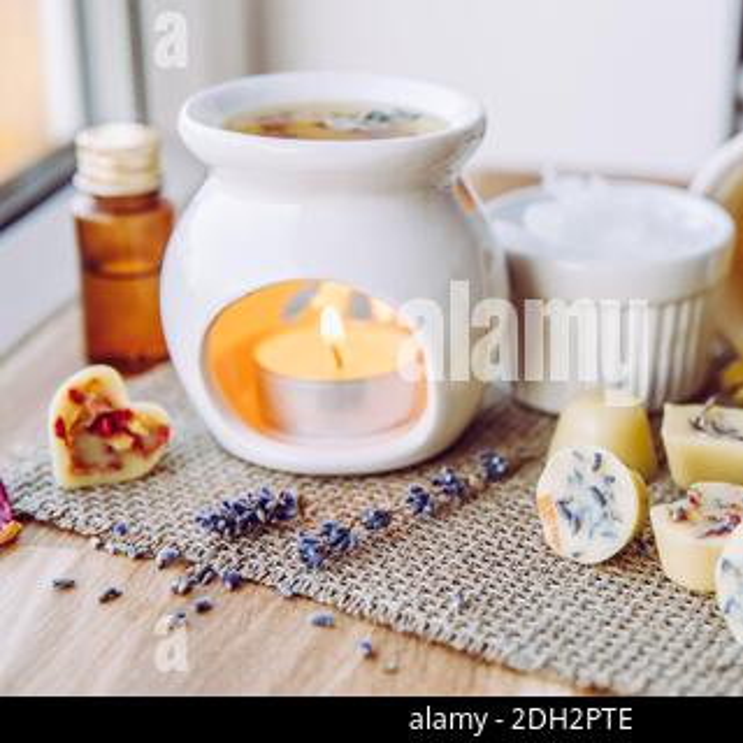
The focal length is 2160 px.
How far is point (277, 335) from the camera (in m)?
0.543
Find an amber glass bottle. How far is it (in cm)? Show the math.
Position in the image: (121, 244)
Opposite edges: (117, 126), (126, 372)
Apparent size = sqrt((126 - 117)^2 + (372 - 126)^2) = 246 px
Real size ≈ 6.4 cm
Depth = focal length * real size / apparent size = 2160 * 6.4 / 246 = 56.2 cm
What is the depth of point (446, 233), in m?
0.503
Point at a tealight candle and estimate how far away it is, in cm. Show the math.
Position in the image: (335, 377)
Opposite edges: (258, 381), (419, 374)
Apparent size = sqrt((419 - 258)^2 + (381 - 374)^2) = 161 px
Real size ≈ 3.9 cm
Depth = focal length * real size / apparent size = 2160 * 3.9 / 161 = 52.3 cm
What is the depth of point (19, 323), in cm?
58.1
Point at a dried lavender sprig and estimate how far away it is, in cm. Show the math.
Position in the image: (249, 514)
Opposite edges: (198, 523), (296, 502)
Apparent size = sqrt((296 - 198)^2 + (523 - 502)^2) = 100 px
Real size ≈ 2.3 cm
Depth = focal length * real size / apparent size = 2160 * 2.3 / 100 = 49.7 cm
